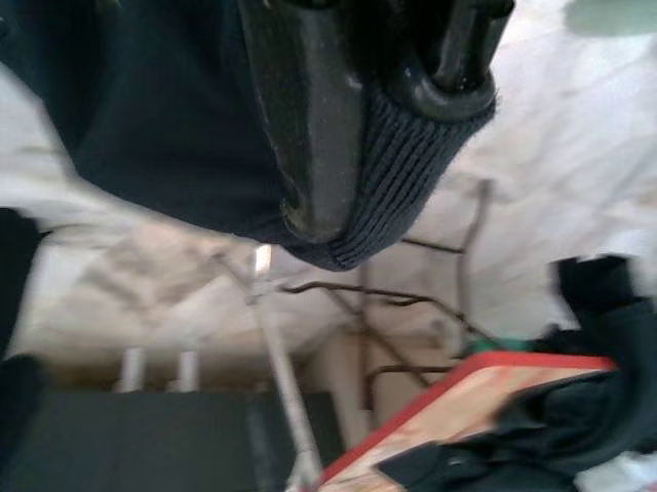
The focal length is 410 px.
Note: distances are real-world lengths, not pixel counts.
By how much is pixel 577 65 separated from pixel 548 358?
0.859 meters

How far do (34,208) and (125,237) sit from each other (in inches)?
7.84

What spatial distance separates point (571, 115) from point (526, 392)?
2.974 ft

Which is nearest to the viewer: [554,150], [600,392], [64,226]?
[600,392]

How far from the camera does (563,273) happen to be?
0.707m

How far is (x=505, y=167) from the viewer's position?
119.8 centimetres

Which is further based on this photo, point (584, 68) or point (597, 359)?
point (584, 68)

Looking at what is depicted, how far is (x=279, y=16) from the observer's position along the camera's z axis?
0.234 feet

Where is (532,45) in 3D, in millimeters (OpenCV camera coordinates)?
(474, -486, 939)

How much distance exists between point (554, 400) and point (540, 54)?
80.7cm

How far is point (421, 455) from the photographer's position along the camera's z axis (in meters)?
0.619

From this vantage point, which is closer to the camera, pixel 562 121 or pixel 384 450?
pixel 384 450

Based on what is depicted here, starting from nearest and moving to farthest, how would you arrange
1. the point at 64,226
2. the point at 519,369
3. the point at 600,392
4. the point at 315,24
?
the point at 315,24 → the point at 519,369 → the point at 600,392 → the point at 64,226

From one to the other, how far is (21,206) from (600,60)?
1.424m

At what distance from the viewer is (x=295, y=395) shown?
762mm

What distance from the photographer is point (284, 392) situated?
76.4 cm

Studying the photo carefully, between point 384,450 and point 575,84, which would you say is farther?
point 575,84

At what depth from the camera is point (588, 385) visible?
0.573 m

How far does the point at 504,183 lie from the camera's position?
4.092ft

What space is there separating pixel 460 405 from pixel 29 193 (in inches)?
37.73

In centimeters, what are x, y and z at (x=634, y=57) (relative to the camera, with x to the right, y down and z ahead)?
(78.6, -50.4, 103.6)

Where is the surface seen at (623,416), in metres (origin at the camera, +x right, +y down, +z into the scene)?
(0.420, 0.232, 0.574)

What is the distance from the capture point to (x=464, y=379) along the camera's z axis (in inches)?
18.35
